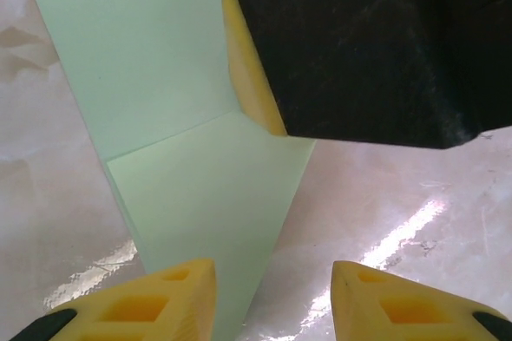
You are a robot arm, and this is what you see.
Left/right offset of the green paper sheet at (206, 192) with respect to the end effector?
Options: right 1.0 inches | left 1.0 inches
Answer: left 1.0 inches
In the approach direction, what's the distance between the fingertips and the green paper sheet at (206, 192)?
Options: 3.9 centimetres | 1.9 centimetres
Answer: 3.9 centimetres
